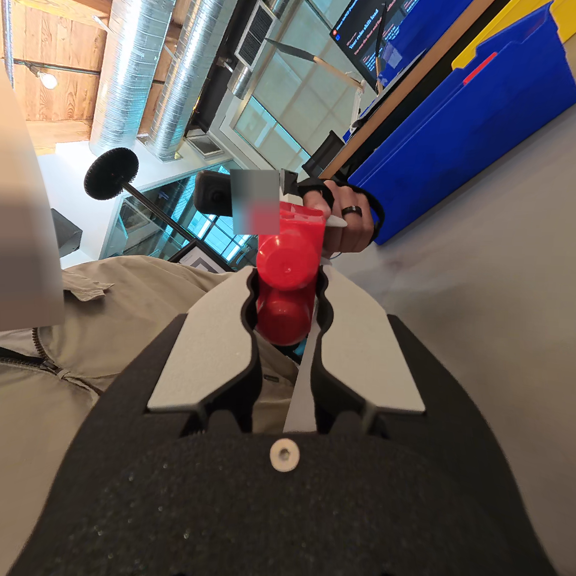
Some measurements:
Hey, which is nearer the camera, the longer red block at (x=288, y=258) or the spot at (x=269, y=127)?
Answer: longer red block at (x=288, y=258)
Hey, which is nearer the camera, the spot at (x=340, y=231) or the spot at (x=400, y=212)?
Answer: spot at (x=340, y=231)
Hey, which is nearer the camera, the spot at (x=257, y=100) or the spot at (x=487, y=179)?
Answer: spot at (x=487, y=179)
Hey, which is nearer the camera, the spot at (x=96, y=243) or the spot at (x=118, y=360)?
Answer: spot at (x=118, y=360)
